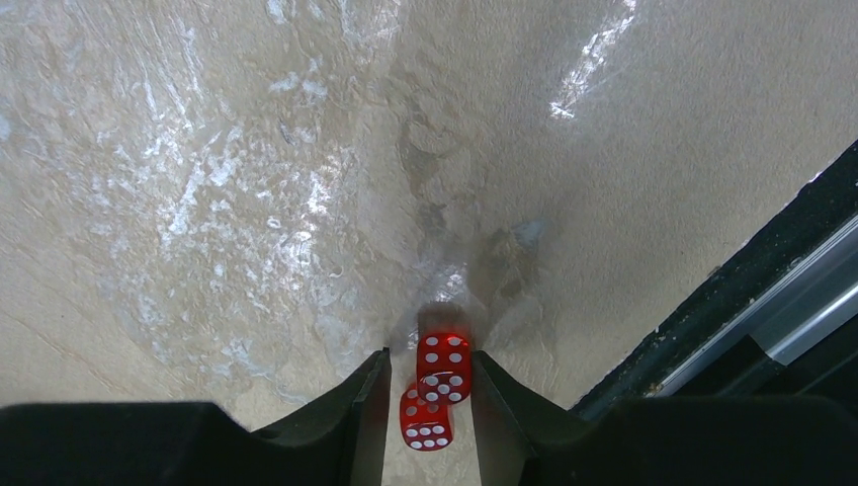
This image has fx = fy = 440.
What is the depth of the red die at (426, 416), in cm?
15.3
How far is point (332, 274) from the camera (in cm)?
14.0
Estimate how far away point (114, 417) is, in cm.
3.3
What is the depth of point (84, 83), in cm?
11.0
